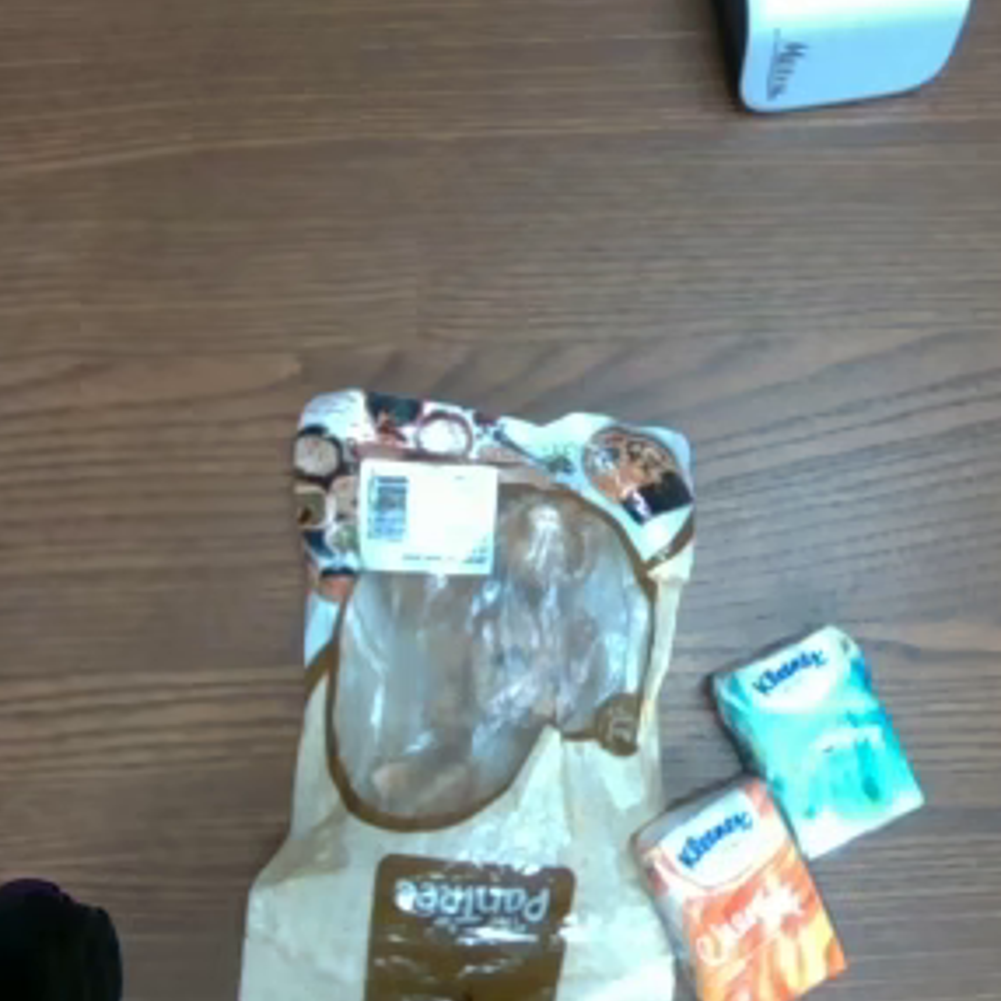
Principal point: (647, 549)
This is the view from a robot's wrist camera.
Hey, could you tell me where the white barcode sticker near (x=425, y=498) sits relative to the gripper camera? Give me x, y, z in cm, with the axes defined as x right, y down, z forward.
(-8.0, -1.8, 41.0)
